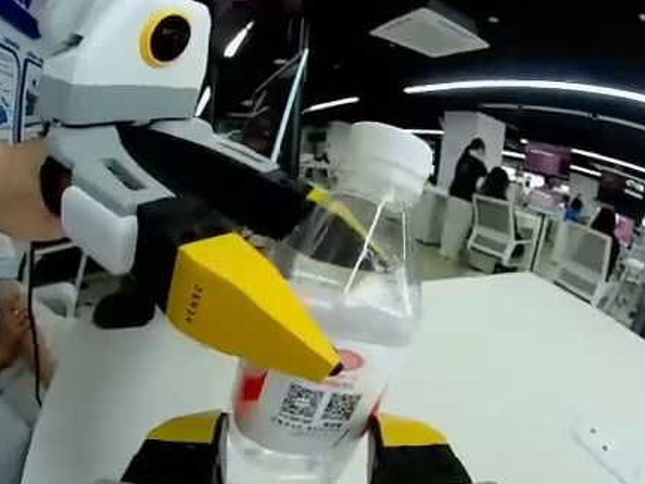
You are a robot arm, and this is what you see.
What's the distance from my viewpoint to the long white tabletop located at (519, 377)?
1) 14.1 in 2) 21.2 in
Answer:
1
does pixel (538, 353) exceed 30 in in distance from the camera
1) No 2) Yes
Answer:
1
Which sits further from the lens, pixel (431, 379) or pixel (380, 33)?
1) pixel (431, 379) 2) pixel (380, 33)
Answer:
2
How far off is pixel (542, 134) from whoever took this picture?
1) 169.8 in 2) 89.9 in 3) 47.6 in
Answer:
1
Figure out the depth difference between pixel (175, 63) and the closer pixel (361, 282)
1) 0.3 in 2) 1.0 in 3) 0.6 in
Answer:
2
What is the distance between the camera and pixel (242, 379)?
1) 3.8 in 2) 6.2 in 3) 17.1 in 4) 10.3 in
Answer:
1
